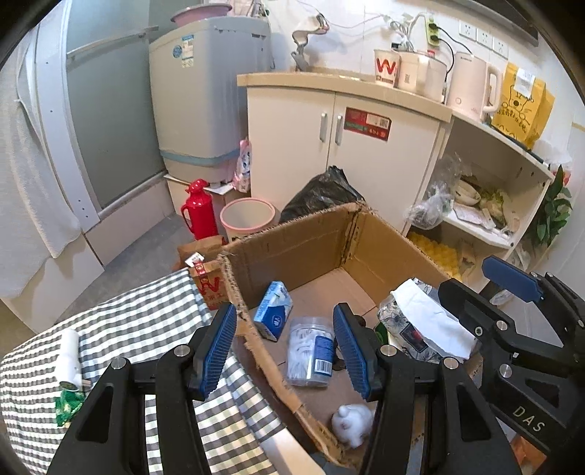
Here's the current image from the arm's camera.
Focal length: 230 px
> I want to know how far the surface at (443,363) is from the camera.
The surface at (443,363) sits about 62 millimeters away.
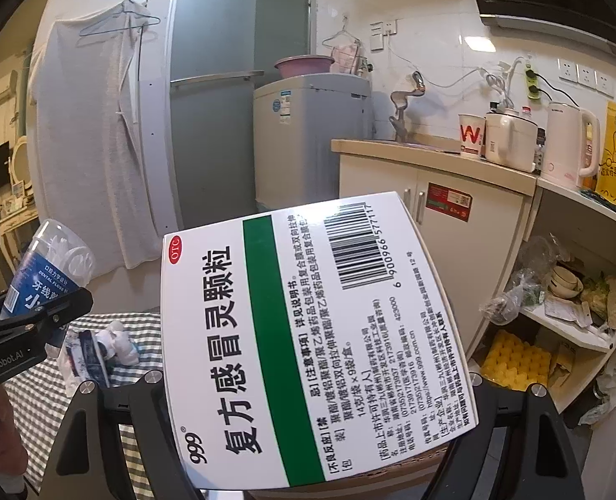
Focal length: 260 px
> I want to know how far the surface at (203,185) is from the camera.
The surface at (203,185) sits about 1258 millimeters away.
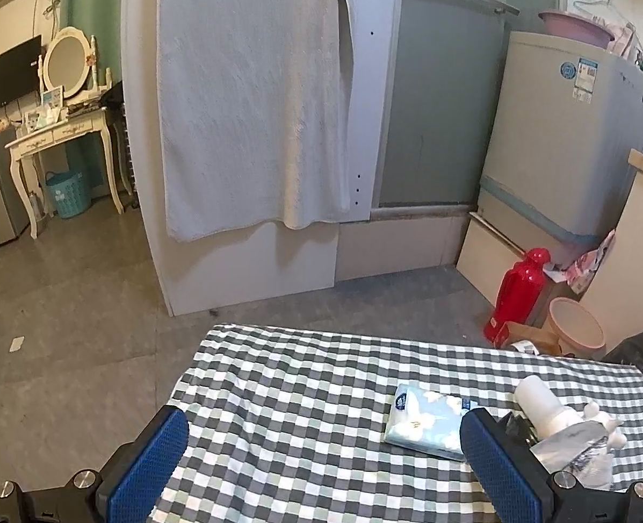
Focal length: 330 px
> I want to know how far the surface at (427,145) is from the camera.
The surface at (427,145) sits about 1097 millimeters away.
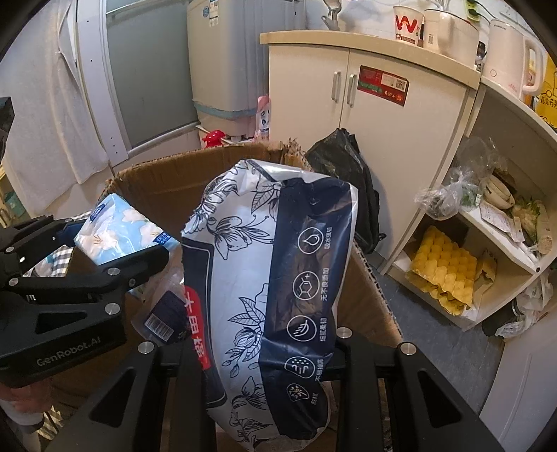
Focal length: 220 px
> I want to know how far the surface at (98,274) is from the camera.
The surface at (98,274) sits about 78 millimeters away.
